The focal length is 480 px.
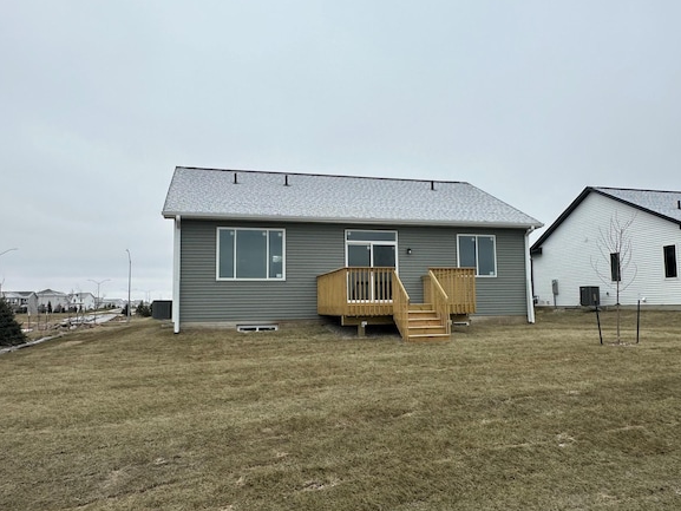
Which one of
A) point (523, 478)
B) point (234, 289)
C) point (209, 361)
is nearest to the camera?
point (523, 478)

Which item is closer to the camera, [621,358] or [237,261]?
[621,358]

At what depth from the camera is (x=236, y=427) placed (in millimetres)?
5065

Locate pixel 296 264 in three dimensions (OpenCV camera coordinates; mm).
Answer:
(-1180, 261, 13108)

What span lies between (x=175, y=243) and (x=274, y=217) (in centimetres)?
259

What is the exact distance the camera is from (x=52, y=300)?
56409mm

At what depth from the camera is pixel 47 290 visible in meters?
64.1

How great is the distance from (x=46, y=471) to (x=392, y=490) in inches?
117

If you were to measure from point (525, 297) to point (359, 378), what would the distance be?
9.13 metres

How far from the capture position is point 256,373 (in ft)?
24.9

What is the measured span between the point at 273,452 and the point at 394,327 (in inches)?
328

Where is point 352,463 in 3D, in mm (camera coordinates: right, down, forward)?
(102, 1762, 4066)

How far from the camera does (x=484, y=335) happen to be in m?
11.1

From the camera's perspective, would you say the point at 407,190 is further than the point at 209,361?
Yes

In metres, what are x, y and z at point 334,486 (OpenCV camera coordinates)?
(-0.04, 1.76, 3.64)

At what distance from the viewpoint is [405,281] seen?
1362 cm

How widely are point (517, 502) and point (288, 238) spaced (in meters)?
10.4

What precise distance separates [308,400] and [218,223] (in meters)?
7.76

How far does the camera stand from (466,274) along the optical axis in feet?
38.7

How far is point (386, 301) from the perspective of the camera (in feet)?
36.6

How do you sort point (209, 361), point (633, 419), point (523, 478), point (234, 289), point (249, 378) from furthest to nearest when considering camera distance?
point (234, 289)
point (209, 361)
point (249, 378)
point (633, 419)
point (523, 478)

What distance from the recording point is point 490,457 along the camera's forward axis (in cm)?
413

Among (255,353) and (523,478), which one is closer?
(523,478)
